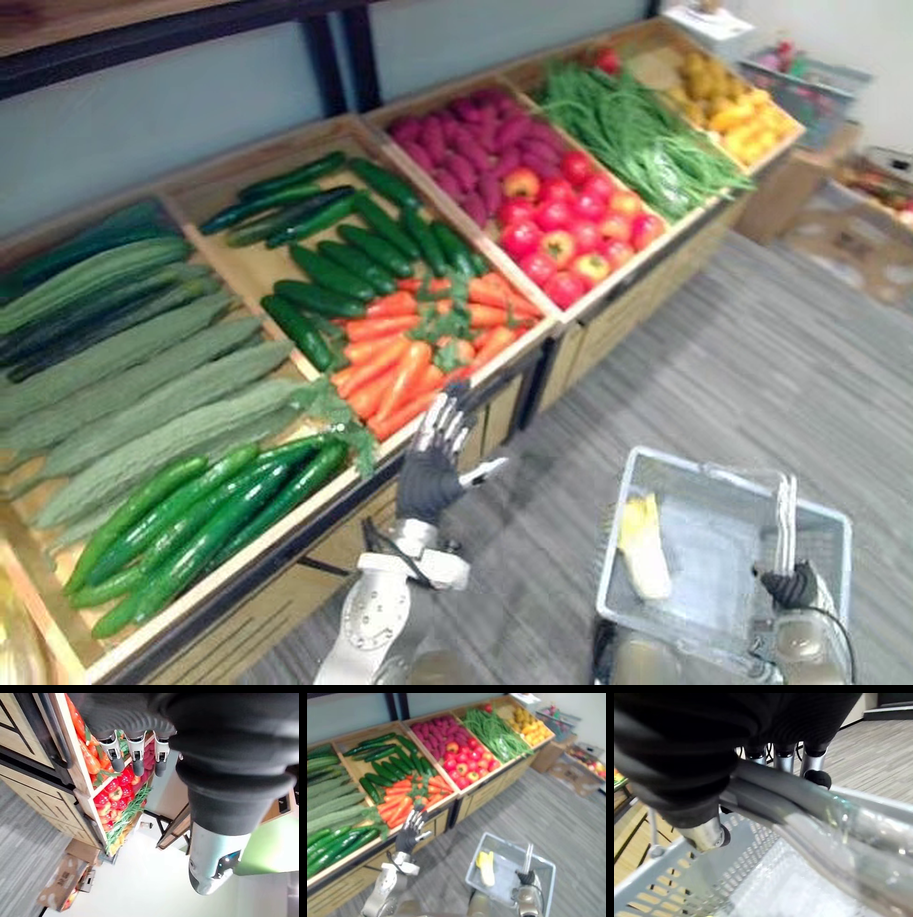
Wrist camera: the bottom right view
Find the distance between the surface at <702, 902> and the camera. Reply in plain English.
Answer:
Along the camera's viewing axis, the surface at <702, 902> is 9.5 inches out.
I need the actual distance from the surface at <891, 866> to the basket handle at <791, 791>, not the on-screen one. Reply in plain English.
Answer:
A string stretched from the surface at <891, 866> to the basket handle at <791, 791> would measure 2.2 inches.
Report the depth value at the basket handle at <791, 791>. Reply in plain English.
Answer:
The depth of the basket handle at <791, 791> is 3.2 inches.
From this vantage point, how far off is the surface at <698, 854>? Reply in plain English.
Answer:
The z-distance from the camera to the surface at <698, 854> is 8.2 inches.
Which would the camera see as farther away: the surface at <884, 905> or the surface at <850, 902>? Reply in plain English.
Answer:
Comparing the surface at <850, 902> and the surface at <884, 905>, the more distant object is the surface at <850, 902>.
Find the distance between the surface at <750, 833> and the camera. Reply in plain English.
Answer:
Looking through the camera, the surface at <750, 833> is about 10.9 inches away.
